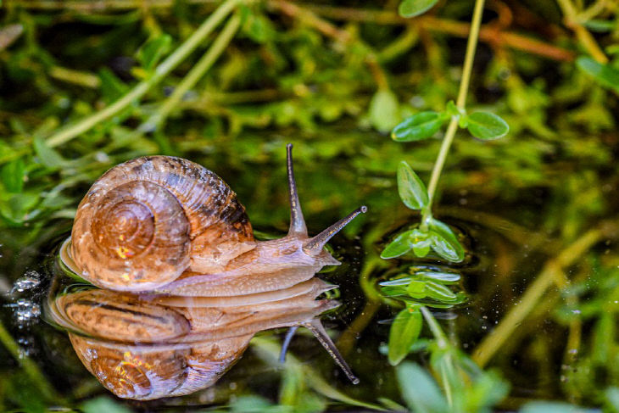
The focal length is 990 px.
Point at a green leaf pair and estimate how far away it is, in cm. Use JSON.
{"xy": [438, 119], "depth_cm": 18.5}
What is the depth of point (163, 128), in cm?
26.0
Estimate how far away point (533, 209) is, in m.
0.218
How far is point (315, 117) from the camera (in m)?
0.274
